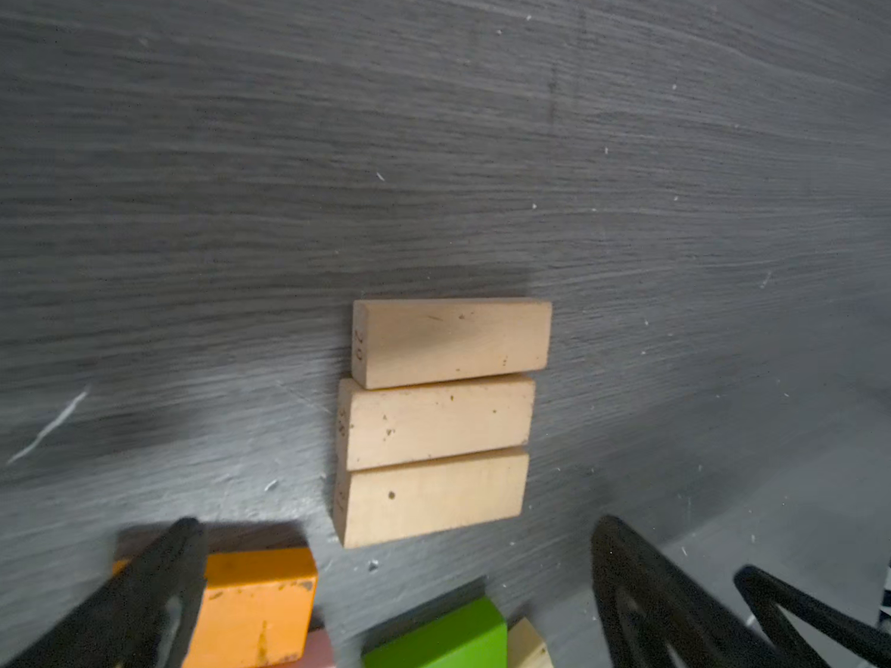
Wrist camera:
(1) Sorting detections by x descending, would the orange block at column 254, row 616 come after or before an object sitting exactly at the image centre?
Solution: After
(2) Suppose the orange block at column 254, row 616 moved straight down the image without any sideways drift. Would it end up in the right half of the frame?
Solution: No
